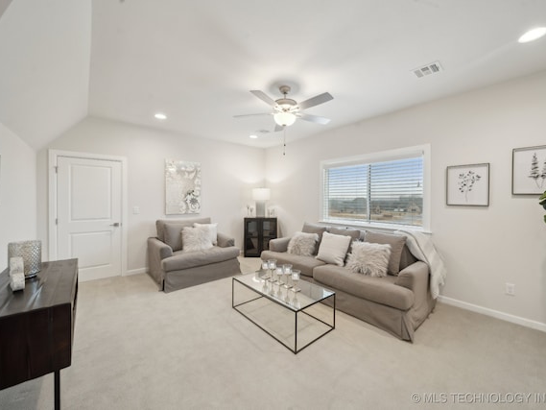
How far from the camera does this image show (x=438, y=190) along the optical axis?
303cm

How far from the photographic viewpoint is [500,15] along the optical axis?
63.5 inches

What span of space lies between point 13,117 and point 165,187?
94.4 inches

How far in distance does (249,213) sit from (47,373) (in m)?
4.37

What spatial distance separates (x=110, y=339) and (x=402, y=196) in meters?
3.94

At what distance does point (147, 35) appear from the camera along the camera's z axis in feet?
6.20

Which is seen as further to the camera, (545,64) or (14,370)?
(545,64)

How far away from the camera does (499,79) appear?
8.06ft

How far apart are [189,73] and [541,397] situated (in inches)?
152

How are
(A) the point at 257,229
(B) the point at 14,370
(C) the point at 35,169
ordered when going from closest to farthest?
1. (B) the point at 14,370
2. (C) the point at 35,169
3. (A) the point at 257,229

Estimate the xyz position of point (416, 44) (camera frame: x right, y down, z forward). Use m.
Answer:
(1.20, -1.33, 1.94)

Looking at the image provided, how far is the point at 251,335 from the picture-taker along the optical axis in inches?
91.3

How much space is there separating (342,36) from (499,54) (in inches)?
57.7

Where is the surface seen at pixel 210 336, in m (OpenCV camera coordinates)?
(-0.60, 1.28, 2.31)

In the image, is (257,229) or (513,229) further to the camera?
(257,229)

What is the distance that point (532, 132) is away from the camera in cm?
236

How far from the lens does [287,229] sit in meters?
5.26

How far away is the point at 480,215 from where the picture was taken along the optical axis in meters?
2.68

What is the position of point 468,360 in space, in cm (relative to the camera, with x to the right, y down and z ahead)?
(163, 129, 192)

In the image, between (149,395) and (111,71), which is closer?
(149,395)

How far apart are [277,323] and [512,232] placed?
2.70 metres

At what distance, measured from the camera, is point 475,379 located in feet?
5.64

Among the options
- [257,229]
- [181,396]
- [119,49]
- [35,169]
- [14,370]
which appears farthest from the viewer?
[257,229]
